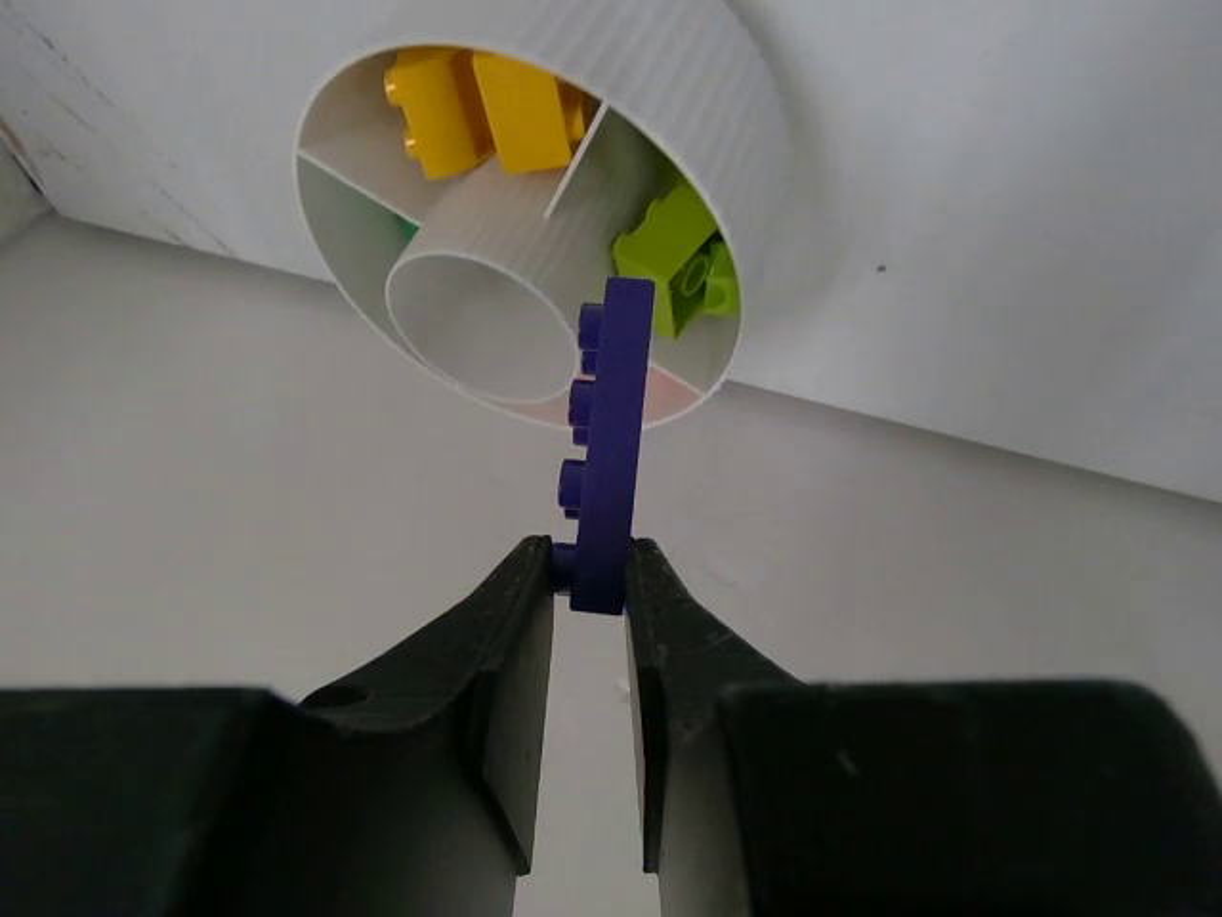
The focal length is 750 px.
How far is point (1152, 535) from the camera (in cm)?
35.0
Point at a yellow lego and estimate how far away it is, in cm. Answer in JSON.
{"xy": [430, 81], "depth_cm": 19.2}
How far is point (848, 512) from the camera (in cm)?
35.7
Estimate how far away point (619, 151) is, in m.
0.227
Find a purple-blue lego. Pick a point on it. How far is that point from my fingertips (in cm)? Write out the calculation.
Where the fingertips would meet: at (587, 550), depth ≈ 14.9 cm
Purple-blue lego: at (613, 329), depth ≈ 14.5 cm
Forward = object depth - fingertip depth = 14.5 - 14.9 = -0.4 cm
Right of the fingertips ≈ 0.5 cm
Down from the fingertips ≈ -4.3 cm
Total distance = √(forward² + right² + down²) = √((-0.4)² + 0.5² + (-4.3)²) = 4.3 cm
